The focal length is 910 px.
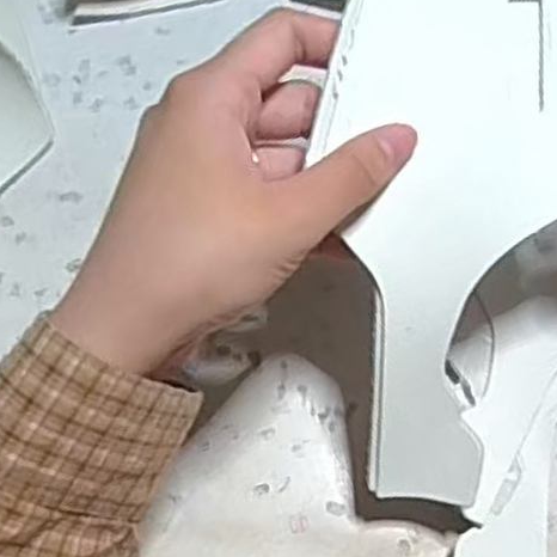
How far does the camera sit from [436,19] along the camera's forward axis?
0.301 meters

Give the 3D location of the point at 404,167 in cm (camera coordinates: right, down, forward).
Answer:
(4.0, -3.4, 29.8)

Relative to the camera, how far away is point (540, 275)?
384 millimetres

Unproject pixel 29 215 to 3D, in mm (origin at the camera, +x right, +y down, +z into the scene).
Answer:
(-108, -26, 408)

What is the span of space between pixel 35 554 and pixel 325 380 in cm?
14.6

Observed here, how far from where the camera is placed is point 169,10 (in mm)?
456

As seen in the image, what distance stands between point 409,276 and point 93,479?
120mm

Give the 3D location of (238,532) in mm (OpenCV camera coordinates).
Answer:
(-15, 97, 337)

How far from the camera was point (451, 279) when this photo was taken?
0.298 metres

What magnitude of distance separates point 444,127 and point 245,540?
16.4cm

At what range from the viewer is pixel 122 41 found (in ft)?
1.474

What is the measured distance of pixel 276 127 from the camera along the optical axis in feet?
0.993

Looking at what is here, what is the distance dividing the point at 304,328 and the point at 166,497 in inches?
3.56

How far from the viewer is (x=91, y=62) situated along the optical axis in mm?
442

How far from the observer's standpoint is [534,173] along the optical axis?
29.6 cm

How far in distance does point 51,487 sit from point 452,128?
0.166 meters

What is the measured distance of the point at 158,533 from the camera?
0.337 metres

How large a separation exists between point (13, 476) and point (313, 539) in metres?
0.131
